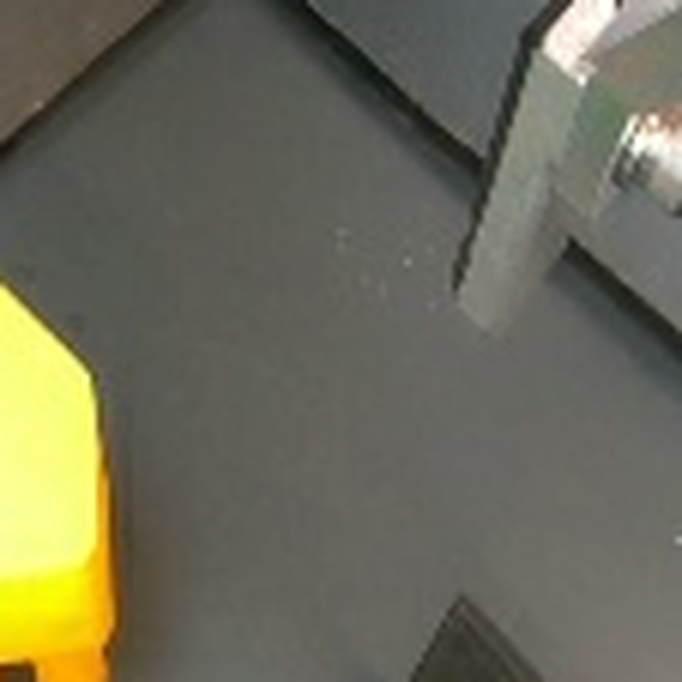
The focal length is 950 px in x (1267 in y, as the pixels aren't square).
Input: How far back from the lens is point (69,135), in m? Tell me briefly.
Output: Roughly 0.354 metres.
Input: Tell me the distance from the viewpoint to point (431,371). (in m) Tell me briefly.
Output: Somewhere near 0.331 metres.
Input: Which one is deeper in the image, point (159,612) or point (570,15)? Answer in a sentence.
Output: I think point (159,612).
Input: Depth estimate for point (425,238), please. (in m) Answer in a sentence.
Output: It's about 0.353 metres away.
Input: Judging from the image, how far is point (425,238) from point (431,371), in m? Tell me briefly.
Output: Close to 0.042 metres.
